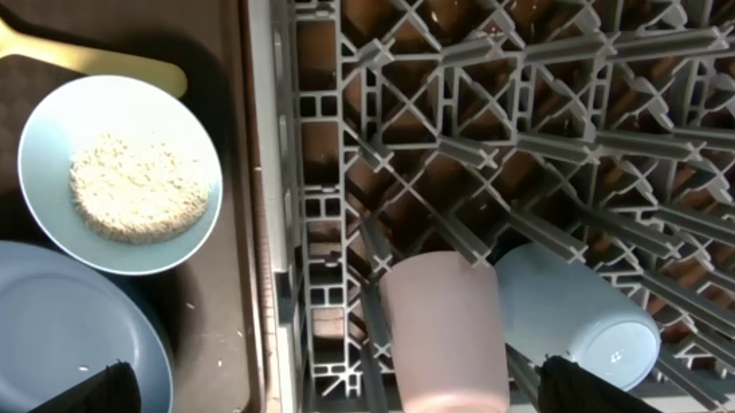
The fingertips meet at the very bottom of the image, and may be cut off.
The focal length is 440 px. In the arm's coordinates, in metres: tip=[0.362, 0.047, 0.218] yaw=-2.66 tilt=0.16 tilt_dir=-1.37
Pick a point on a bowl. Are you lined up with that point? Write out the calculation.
Bowl: at (99, 105)
Spot straight below the gripper: (317, 205)
Offset right in the image: about -0.131 m
Offset up in the image: about 0.066 m
Image right, in the arm's axes = (cos(yaw), sin(yaw)) = (cos(-2.66), sin(-2.66)) = (-0.886, -0.463)
Image up, in the arm's axes = (-sin(yaw), cos(yaw)) = (0.463, -0.886)
Move = offset right * image right + offset up * image up = -0.131 * (-0.886, -0.463) + 0.066 * (0.463, -0.886) = (0.147, 0.002) m
Target = tip + move = (0.362, 0.047) + (0.147, 0.002) = (0.509, 0.049) m
Distance to move = sqrt(0.147^2 + 0.002^2) = 0.147 m
Lined up (within 0.02 m)? 0.147 >= 0.02, so no
